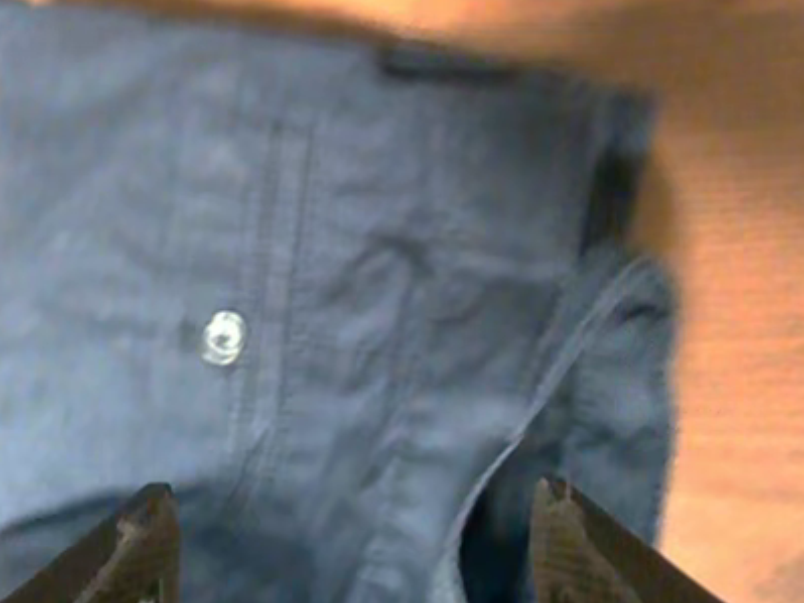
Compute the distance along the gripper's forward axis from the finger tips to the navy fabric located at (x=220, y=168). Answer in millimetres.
About 165 millimetres.
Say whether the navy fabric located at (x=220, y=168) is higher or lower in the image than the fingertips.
Higher.
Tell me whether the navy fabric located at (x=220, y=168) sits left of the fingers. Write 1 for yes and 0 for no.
1
